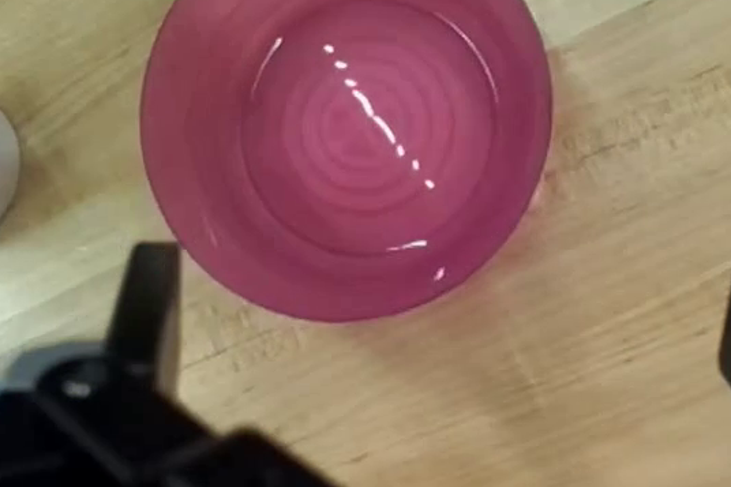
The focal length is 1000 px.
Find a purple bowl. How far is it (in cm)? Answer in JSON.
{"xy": [349, 112], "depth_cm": 32.2}
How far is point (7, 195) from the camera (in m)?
0.355
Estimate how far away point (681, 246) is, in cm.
29.2
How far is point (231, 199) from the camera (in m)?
0.323
